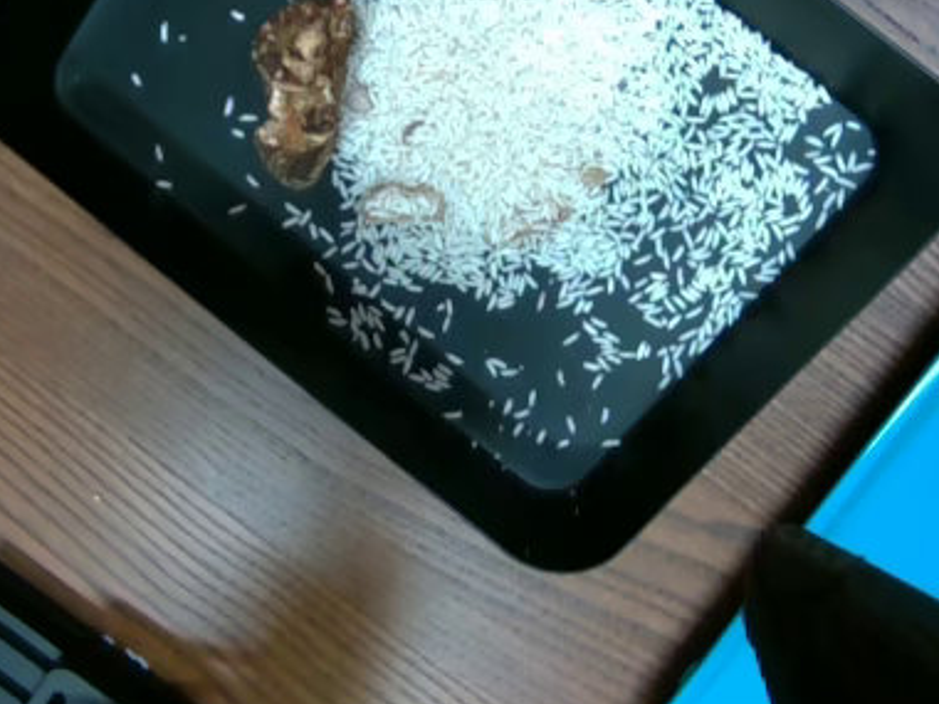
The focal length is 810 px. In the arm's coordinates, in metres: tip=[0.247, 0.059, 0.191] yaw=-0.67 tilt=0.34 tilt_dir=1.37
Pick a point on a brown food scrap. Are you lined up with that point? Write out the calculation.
Brown food scrap: at (307, 35)
Spot straight below the gripper: (454, 290)
Error right in the picture ≈ -0.046 m
Error up in the picture ≈ 0.084 m
Picture right, in the arm's axes = (cos(yaw), sin(yaw)) = (cos(-0.67), sin(-0.67)) = (0.784, -0.621)
Picture up, in the arm's axes = (-sin(yaw), cos(yaw)) = (0.621, 0.784)
Move = error right × picture right + error up × picture up = -0.046 × (0.784, -0.621) + 0.084 × (0.621, 0.784) = (0.016, 0.094) m
New position = tip + move = (0.247, 0.059) + (0.016, 0.094) = (0.263, 0.153) m
Length of the move = √(0.016² + 0.094²) = 0.095 m
Lined up (within 0.02 m)? 0.095 ≥ 0.02, so no
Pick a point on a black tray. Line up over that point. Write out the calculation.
Black tray: at (559, 507)
Spot straight below the gripper: (454, 290)
Error right in the picture ≈ 0.039 m
Error up in the picture ≈ -0.077 m
Picture right, in the arm's axes = (cos(yaw), sin(yaw)) = (cos(-0.67), sin(-0.67)) = (0.784, -0.621)
Picture up, in the arm's axes = (-sin(yaw), cos(yaw)) = (0.621, 0.784)
Move = error right × picture right + error up × picture up = 0.039 × (0.784, -0.621) + (-0.077) × (0.621, 0.784) = (-0.017, -0.085) m
New position = tip + move = (0.247, 0.059) + (-0.017, -0.085) = (0.230, -0.026) m
Length of the move = √((-0.017)² + (-0.085)²) = 0.087 m
Lined up already (within 0.02 m)? 0.087 ≥ 0.02, so no
